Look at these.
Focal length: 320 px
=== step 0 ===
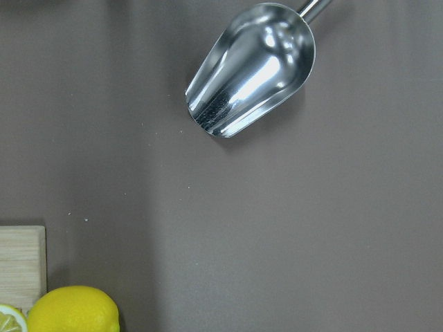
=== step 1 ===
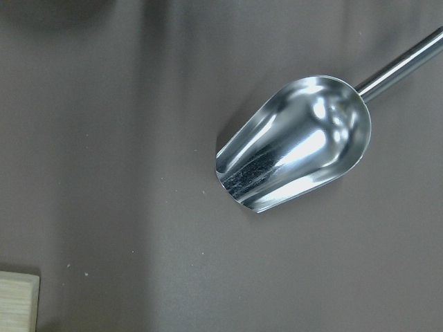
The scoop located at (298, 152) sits 30.3 centimeters from the camera.
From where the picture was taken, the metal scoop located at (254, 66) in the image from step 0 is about 33.9 centimeters away.
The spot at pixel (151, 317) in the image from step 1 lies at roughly 32.9 centimeters from the camera.
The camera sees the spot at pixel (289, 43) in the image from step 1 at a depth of 31.6 centimeters.
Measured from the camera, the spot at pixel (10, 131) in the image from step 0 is 35.0 centimeters away.
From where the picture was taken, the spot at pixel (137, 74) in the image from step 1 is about 30.8 centimeters away.
